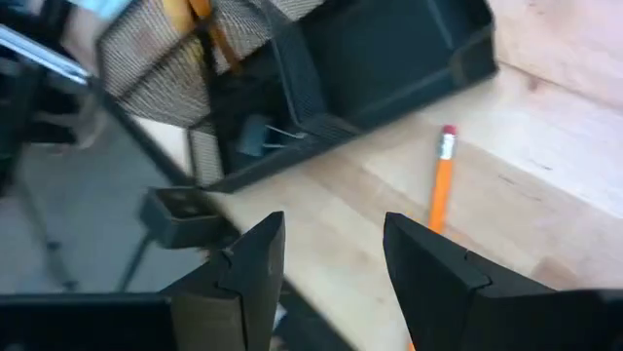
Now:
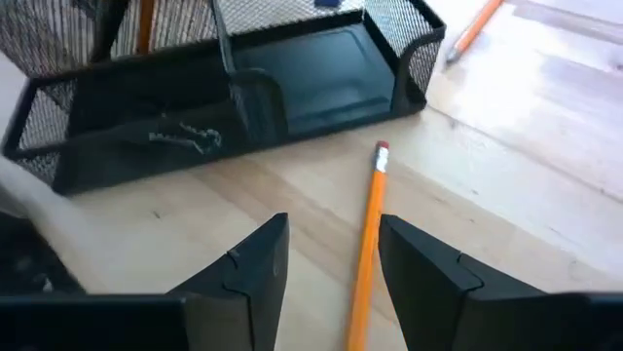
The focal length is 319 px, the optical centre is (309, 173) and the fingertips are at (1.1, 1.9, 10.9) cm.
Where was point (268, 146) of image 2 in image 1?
[348, 138]
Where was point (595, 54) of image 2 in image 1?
out of view
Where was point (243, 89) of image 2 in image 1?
[308, 134]
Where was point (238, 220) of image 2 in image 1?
[338, 206]
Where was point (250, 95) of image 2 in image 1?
[313, 136]
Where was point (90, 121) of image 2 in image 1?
[229, 136]
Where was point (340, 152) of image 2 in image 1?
[410, 136]
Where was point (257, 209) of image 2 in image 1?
[349, 196]
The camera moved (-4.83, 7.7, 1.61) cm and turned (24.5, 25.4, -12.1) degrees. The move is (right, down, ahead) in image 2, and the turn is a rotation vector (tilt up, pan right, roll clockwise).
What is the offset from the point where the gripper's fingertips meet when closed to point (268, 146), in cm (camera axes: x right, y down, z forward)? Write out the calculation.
In image 1: (348, 138)
Lens distortion: small
With the camera's turn undone = (348, 138) rotated by (-24.5, -25.4, 12.1) degrees = (191, 275)
Parallax in y = 275 - 146 = 129 px
Pixels from centre = 275 - 173 = 102 px
Depth = (focal length · move down - pixels from centre · move ahead) / parallax = (319 · 7.7 - 102 · 1.61) / 129 = (2456.3 - 164.22) / 129 = 2292.08 / 129 = 17.8 cm
Right of the camera = (x - centre x) · depth / focal length = (268 - 309) · 17.8 / 319 = -2.3 cm
Down from the camera = (y - centre y) · depth / focal length = (146 - 173) · 17.8 / 319 = -1.5 cm
Offset = (right, down, depth) - fingertips = (-2.3, -1.5, 17.8) - (1.1, 1.9, 10.9) = (-3.4, -3.4, 6.9) cm
Between the fingers? no
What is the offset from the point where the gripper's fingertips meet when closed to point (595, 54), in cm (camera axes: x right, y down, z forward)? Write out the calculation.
In image 1: out of view, so can't triangulate
Estimated depth ≈ 20.2 cm
Right of the camera ≈ 18.3 cm
Down from the camera ≈ -7.6 cm
Offset = (right, down, depth) - fingertips = (18.3, -7.6, 20.2) - (1.1, 1.9, 10.9) = (17.2, -9.5, 9.3) cm
Between the fingers? no
